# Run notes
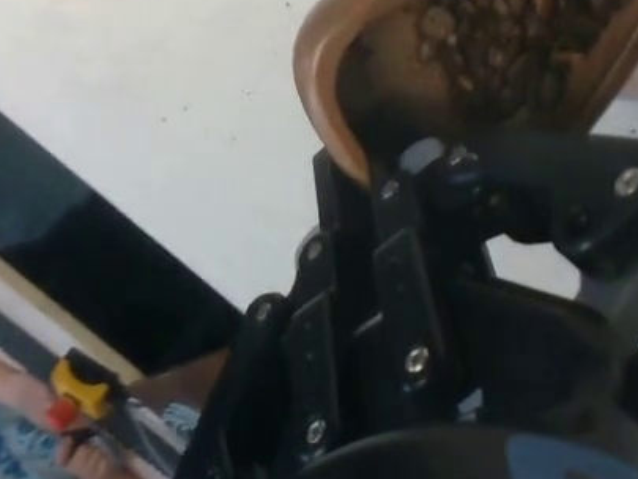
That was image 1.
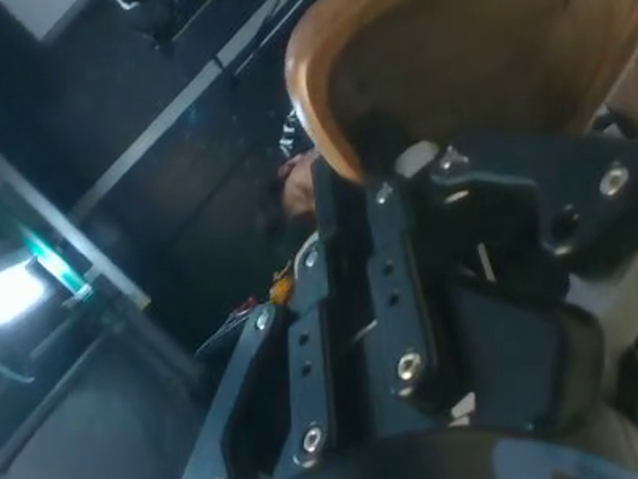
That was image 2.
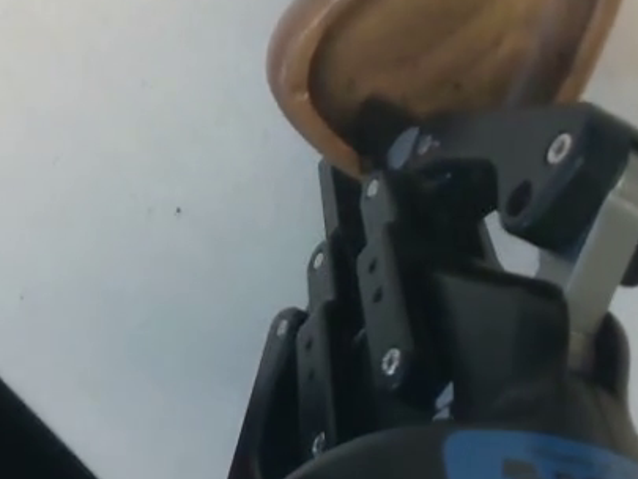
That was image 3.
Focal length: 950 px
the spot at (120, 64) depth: 335 mm
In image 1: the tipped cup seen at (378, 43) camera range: 210 mm
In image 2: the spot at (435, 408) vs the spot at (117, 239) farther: the spot at (117, 239)
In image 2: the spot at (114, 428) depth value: 3579 mm
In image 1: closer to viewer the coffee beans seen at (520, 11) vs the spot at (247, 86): the coffee beans seen at (520, 11)
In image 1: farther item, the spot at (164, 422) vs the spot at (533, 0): the spot at (164, 422)
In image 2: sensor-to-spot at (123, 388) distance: 3863 mm
